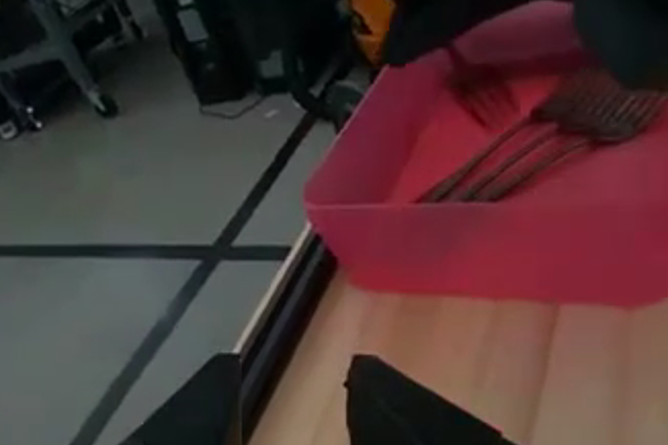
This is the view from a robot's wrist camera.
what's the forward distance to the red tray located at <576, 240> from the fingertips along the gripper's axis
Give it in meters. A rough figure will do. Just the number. 0.19
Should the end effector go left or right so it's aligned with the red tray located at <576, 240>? right
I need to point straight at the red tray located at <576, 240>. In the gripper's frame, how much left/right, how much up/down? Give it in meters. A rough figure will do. 0.14 to the right, 0.03 down
